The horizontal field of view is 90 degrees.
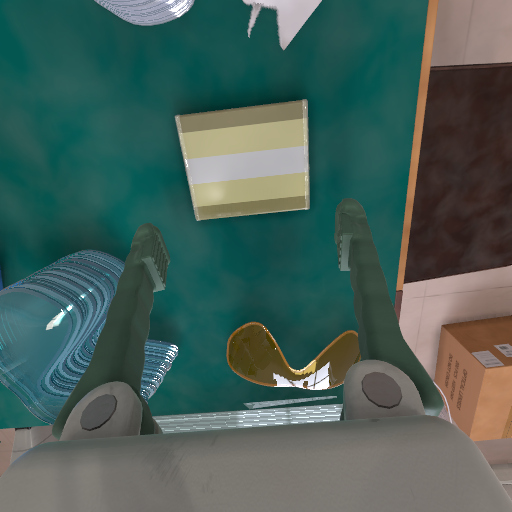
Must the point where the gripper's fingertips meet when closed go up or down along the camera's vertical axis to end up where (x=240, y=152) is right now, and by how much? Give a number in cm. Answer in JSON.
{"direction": "up", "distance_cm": 6.3}

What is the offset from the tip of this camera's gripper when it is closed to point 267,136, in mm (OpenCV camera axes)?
(14, -73, 14)

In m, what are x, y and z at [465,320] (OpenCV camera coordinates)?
(0.974, 0.300, 1.176)

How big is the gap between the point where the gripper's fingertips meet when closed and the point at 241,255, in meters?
0.064

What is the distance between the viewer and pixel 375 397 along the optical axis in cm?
6.3

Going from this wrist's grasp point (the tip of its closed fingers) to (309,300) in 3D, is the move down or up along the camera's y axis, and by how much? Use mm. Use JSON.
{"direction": "down", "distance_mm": 62}

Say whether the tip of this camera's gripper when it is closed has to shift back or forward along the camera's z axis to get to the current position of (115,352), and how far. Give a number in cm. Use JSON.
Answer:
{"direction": "back", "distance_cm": 8.6}

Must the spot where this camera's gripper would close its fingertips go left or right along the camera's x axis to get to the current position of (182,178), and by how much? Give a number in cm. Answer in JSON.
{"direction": "left", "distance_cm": 5.6}

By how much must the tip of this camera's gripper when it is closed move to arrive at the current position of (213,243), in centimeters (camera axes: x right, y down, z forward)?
(-3.4, 0.5, 5.6)

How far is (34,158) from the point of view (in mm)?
205

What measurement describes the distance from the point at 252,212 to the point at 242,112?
74 millimetres

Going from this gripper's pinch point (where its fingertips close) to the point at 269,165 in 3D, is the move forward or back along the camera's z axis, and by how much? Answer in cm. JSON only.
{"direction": "forward", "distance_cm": 2.2}

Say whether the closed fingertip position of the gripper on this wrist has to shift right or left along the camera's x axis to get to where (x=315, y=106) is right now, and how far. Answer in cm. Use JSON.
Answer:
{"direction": "right", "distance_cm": 4.9}

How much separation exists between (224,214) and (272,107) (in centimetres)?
8.8

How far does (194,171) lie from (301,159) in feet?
0.278

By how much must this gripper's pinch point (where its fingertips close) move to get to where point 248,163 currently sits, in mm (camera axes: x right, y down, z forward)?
(-1, -56, 22)

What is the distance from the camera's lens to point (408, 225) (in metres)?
0.224

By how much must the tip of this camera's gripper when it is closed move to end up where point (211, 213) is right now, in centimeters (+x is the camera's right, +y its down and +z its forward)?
(-3.3, -1.9, 3.8)

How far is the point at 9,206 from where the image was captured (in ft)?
0.723

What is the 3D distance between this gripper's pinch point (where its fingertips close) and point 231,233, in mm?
55
